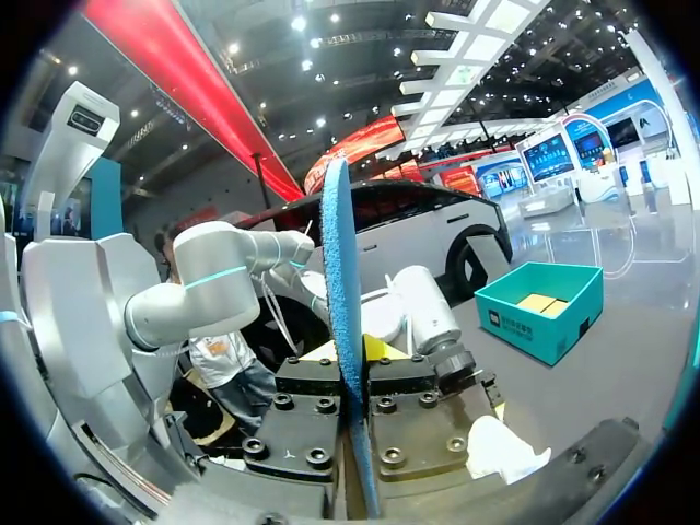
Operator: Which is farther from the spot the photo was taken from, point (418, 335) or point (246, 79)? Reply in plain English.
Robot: Point (246, 79).
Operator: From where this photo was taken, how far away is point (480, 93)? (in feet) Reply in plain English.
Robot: It's about 19.7 ft away.
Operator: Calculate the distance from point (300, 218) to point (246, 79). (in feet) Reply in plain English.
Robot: Just about 14.1 ft.
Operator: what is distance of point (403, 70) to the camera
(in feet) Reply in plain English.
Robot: Roughly 16.5 ft from the viewpoint.
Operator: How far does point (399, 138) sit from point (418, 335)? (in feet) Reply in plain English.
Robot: The distance is about 23.5 ft.
